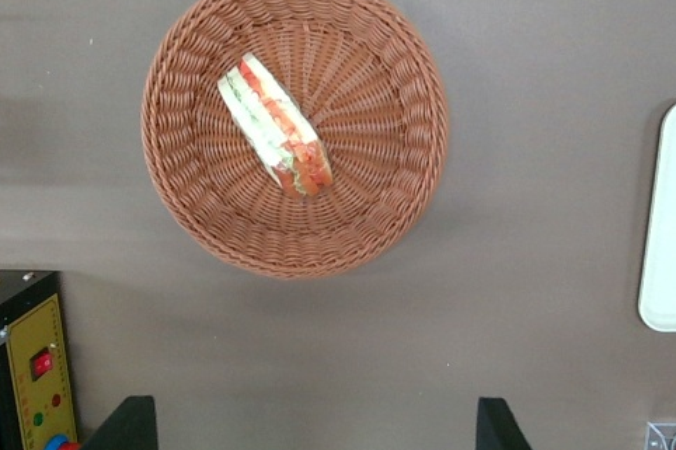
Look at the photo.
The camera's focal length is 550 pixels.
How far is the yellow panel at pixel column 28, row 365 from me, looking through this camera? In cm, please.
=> Approximately 54.3 centimeters
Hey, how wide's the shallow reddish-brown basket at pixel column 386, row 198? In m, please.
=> Approximately 0.288 meters
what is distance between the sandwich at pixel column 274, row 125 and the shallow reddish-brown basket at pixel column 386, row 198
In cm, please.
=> Approximately 15.4 centimeters
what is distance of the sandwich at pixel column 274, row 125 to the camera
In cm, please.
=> Approximately 46.5 centimeters
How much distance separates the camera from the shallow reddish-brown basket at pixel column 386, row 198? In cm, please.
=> Approximately 56.7 centimeters
